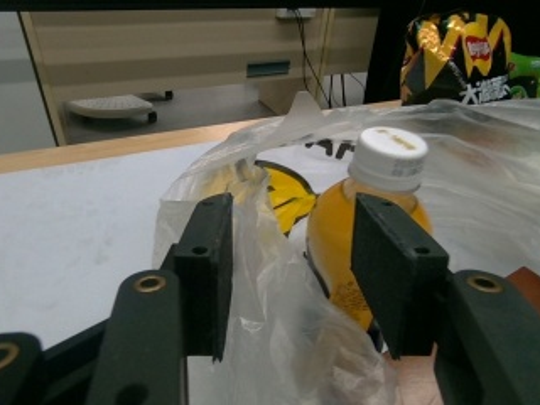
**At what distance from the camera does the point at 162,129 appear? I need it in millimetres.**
1836 millimetres

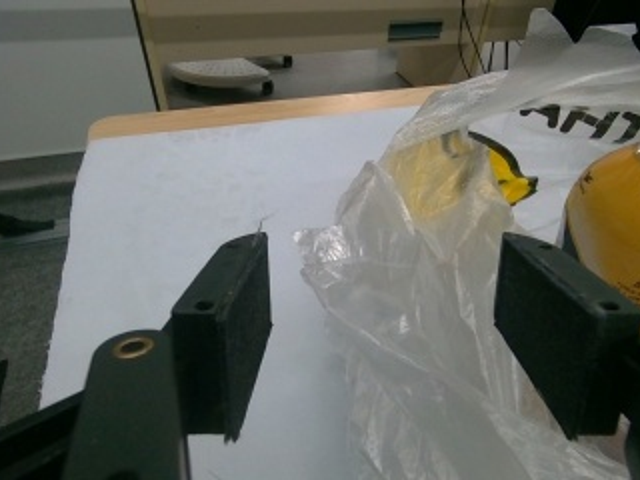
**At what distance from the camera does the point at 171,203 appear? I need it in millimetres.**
344 millimetres

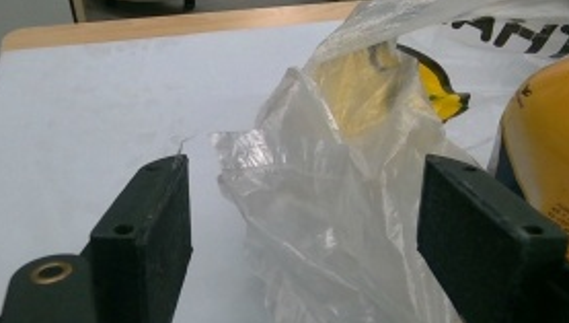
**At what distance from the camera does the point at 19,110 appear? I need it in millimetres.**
323 millimetres

